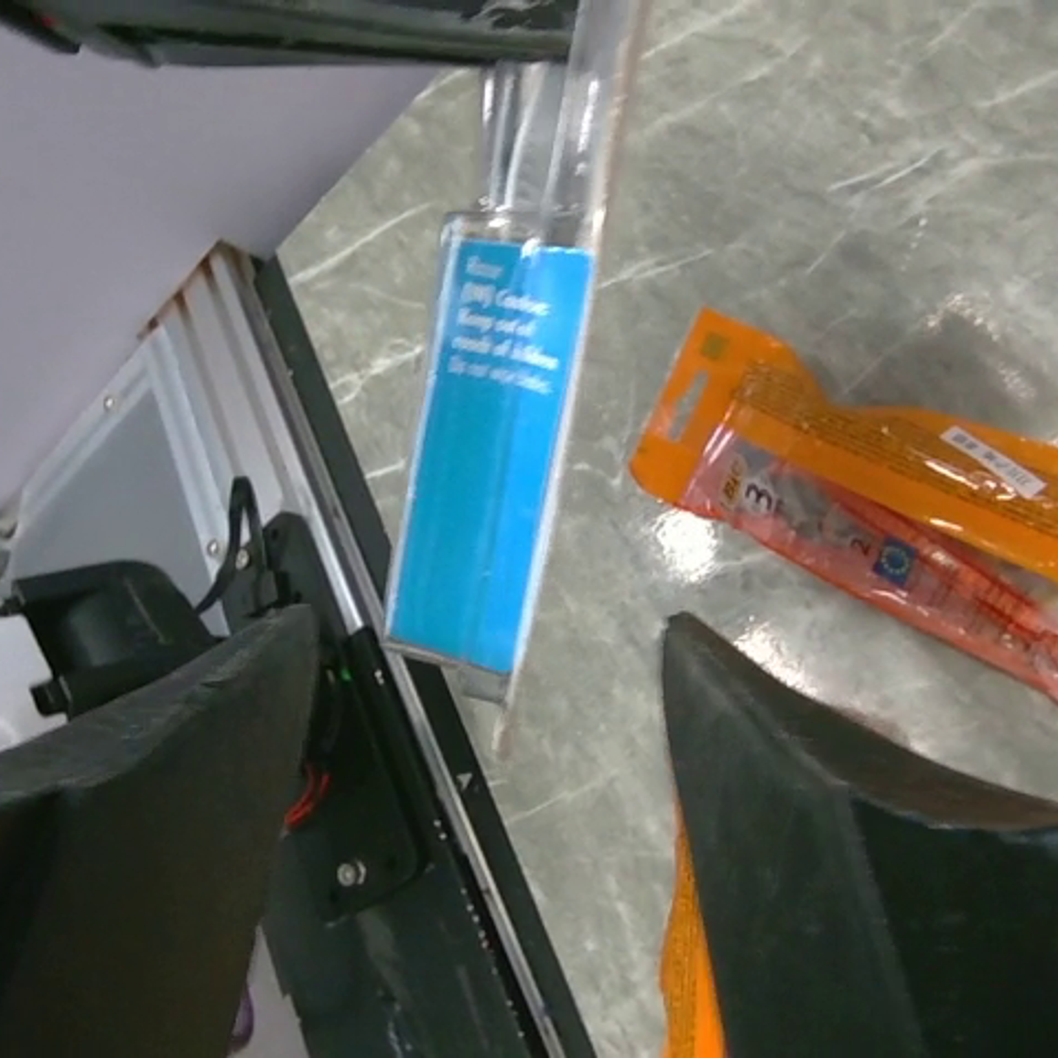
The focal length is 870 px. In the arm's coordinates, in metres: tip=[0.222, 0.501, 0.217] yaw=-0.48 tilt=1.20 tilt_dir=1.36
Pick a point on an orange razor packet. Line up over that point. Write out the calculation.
Orange razor packet: at (1037, 556)
Spot straight below the gripper: (481, 632)
Offset right in the image ≈ 0.073 m
Offset up in the image ≈ 0.033 m
Image right, in the arm's axes = (cos(yaw), sin(yaw)) = (cos(-0.48), sin(-0.48)) = (0.887, -0.462)
Image up, in the arm's axes = (-sin(yaw), cos(yaw)) = (0.462, 0.887)
Move = offset right × image right + offset up × image up = 0.073 × (0.887, -0.462) + 0.033 × (0.462, 0.887) = (0.080, -0.004) m
Goal = tip + move = (0.222, 0.501) + (0.080, -0.004) = (0.302, 0.497) m
Distance to move = √(0.080² + (-0.004)²) = 0.080 m
Lined up before moving (within 0.02 m)? 0.080 ≥ 0.02, so no
